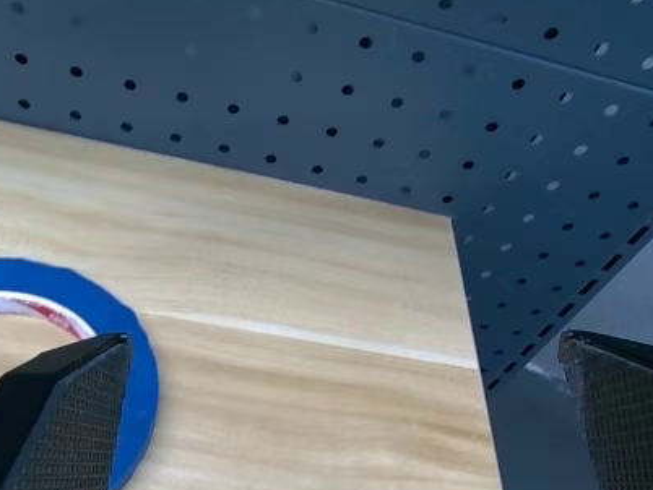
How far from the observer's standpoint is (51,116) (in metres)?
0.310

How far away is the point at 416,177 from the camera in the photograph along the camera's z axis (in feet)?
1.169

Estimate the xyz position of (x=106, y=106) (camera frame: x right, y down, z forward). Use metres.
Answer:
(-0.106, -0.067, 0.308)

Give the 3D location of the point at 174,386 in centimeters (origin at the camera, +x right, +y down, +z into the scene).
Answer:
(-5.8, 5.5, 24.0)

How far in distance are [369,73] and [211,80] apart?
73 millimetres

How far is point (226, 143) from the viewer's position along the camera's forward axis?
32.6cm

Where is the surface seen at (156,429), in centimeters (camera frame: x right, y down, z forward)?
(-6.2, 6.7, 22.5)

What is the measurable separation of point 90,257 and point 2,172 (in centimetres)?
6.2

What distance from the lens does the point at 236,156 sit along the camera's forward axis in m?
0.332

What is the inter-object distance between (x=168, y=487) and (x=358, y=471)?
2.87 inches

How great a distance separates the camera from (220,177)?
1.076ft

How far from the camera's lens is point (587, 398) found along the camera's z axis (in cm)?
9.8

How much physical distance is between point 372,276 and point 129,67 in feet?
0.496

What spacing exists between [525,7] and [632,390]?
233 mm

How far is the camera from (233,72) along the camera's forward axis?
11.81 inches

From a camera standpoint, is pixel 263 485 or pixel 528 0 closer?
pixel 263 485

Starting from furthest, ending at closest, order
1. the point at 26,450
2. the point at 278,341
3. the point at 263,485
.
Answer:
the point at 278,341 → the point at 263,485 → the point at 26,450

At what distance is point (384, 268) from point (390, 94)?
84 mm

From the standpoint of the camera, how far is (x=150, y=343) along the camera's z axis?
0.249 meters

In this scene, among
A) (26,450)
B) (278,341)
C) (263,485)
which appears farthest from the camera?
(278,341)

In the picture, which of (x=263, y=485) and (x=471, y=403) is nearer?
(x=263, y=485)

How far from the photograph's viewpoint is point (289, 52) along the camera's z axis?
0.294 metres

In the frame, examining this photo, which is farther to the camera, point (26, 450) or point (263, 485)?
point (263, 485)
